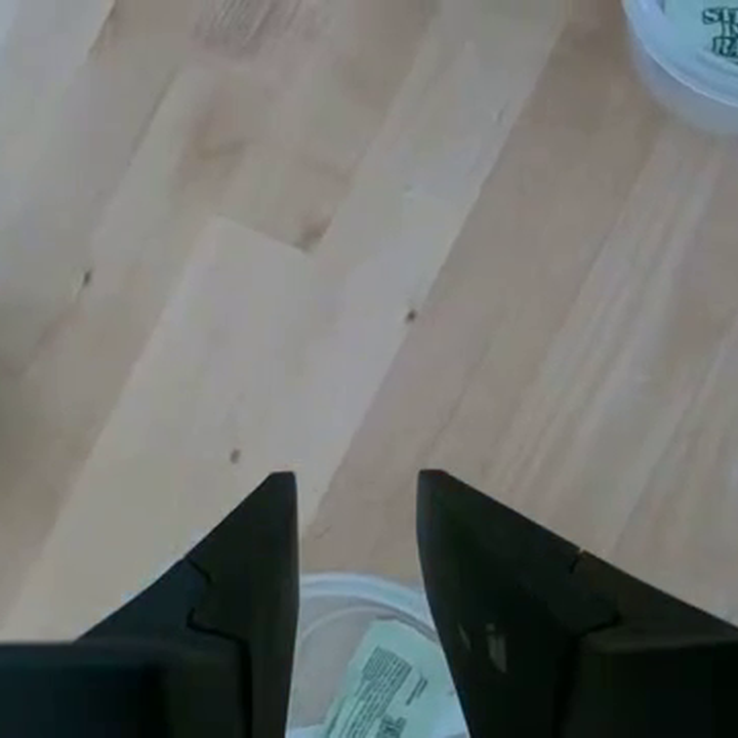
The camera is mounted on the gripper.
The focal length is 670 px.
Q1. Please estimate the fingertips' distance from the packet at <372, 693>.
A1. 14.6 centimeters

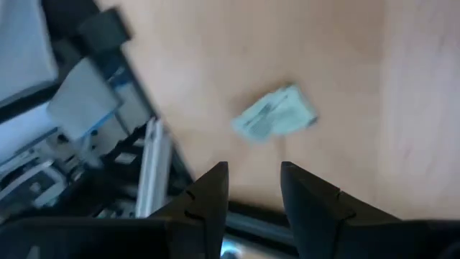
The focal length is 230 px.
Q2. Please estimate the fingertips' distance from the pale green packet.
A2. 7.2 centimeters

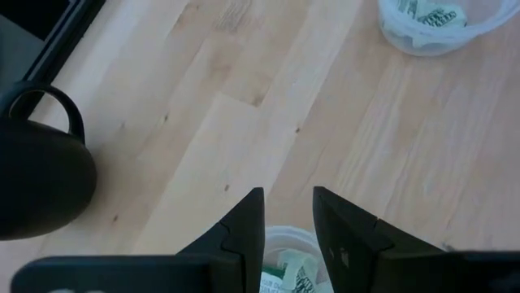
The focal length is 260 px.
Q3. Please estimate the fingertips' distance from the dark green mug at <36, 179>.
A3. 20.5 centimeters

